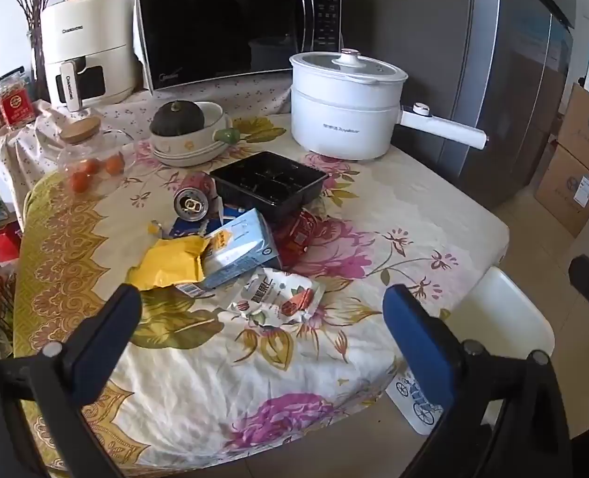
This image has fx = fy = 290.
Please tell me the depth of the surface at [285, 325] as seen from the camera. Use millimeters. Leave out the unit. 307
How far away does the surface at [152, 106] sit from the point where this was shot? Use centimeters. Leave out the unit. 52.9
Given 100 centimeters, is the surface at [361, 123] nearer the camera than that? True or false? True
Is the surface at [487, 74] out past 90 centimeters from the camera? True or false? False
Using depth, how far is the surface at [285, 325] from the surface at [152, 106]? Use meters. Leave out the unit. 0.537
